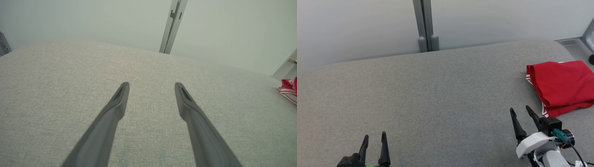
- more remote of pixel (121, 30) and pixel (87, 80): Pixel (121, 30)
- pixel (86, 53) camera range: 0.32 meters
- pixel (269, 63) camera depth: 0.85 meters
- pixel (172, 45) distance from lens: 0.73 meters
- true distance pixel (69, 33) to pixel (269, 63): 1.44 meters
